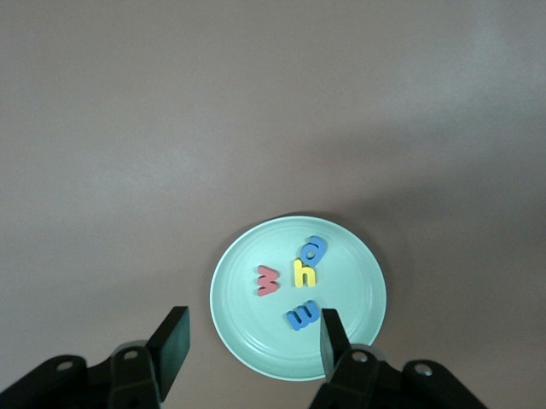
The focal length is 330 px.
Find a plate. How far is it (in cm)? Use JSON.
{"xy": [257, 325], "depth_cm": 40.3}
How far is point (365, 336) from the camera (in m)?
0.38
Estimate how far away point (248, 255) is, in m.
0.39
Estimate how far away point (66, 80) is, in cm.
36.8
